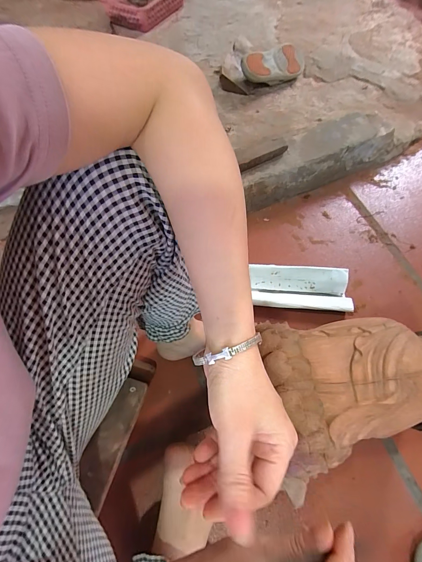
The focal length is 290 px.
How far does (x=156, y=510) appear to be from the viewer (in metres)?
0.475

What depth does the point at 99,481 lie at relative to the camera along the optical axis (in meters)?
0.430

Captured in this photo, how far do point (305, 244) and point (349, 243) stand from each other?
4.18 inches

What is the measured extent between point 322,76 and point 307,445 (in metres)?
1.173

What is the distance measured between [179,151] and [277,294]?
1.552 feet

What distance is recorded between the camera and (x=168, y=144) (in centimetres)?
21.1

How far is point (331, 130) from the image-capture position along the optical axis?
0.757 metres

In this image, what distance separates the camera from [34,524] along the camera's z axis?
299 millimetres

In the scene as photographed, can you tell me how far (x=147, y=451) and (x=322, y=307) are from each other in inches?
17.25

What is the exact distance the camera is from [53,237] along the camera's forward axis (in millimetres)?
236

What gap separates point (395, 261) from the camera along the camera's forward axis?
0.683 metres

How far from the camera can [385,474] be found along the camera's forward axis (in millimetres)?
493

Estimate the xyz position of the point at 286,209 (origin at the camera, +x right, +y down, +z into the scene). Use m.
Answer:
(0.198, -0.187, 0.760)

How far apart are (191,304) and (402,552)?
49.5 centimetres

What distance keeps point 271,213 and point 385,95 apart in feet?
2.155

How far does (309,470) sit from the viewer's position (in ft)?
1.169

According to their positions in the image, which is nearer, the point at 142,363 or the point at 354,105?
the point at 142,363

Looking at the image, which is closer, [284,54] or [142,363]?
[142,363]

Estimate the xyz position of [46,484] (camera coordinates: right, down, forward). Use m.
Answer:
(-0.180, 0.223, 0.317)

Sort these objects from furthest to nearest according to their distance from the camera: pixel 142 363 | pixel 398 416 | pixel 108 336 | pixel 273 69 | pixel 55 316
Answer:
pixel 273 69 > pixel 142 363 > pixel 398 416 > pixel 108 336 > pixel 55 316

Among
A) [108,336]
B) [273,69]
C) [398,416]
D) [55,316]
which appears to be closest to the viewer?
[55,316]

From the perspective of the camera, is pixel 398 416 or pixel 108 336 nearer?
pixel 108 336

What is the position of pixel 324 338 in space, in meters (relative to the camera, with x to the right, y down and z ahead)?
(0.162, 0.082, 0.418)
